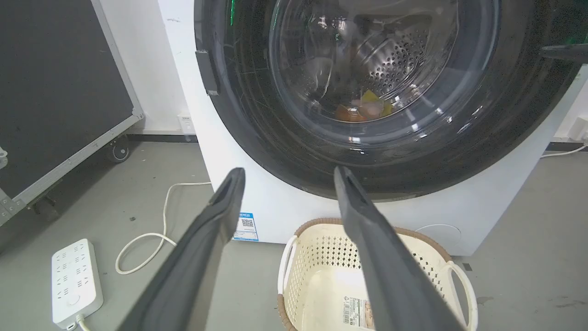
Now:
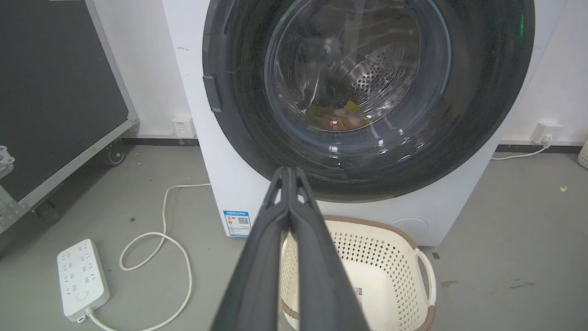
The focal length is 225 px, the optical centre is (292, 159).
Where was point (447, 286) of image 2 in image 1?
[482, 303]
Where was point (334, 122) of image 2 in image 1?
[353, 109]
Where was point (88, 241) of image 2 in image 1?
[85, 240]
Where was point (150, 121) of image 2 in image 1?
[156, 116]
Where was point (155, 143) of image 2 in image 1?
[161, 140]
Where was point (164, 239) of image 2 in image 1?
[164, 241]
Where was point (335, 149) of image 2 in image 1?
[357, 139]
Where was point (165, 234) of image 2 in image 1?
[164, 236]
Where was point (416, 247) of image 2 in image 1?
[449, 259]
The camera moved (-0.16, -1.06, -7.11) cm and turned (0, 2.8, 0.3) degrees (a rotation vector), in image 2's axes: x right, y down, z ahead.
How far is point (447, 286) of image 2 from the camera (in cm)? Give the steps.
Match in image 1: (482, 303)
Lens distortion: too large to triangulate
Estimated depth ≈ 56.3 cm
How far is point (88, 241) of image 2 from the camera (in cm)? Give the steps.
Match in image 1: (85, 240)
Lens distortion: too large to triangulate
Estimated depth ≈ 67.5 cm
